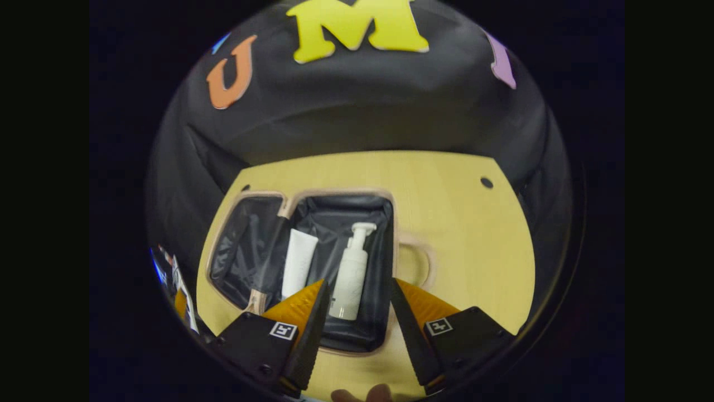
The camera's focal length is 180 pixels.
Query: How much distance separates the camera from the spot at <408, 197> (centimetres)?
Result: The depth is 43.1 cm.
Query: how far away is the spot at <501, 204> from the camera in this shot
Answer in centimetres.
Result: I'd say 38.9 cm.
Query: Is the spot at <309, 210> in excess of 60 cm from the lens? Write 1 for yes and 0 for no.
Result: 0
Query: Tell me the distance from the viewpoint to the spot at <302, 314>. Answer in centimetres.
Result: Depth: 8.6 cm.
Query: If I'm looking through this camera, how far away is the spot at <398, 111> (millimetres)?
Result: Somewhere near 449 mm.
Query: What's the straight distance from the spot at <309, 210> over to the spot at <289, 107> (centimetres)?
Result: About 33.4 cm.
